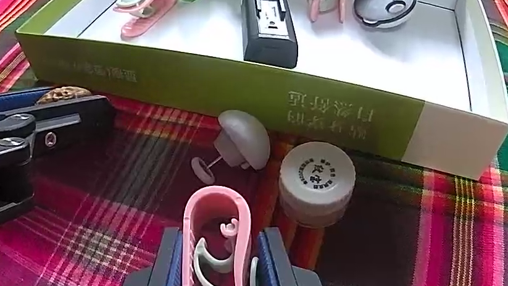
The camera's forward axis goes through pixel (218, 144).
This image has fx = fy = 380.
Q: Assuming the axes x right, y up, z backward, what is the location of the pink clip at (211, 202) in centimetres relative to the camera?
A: (-0.2, -1.9, -12.4)
